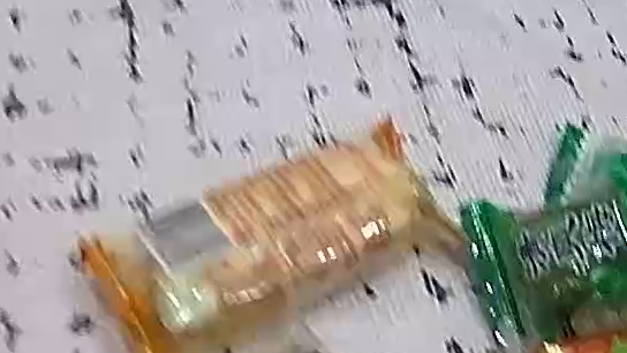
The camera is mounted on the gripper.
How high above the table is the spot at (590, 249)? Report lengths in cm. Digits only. 3.1
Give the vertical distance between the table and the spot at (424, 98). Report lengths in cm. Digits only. 0.0
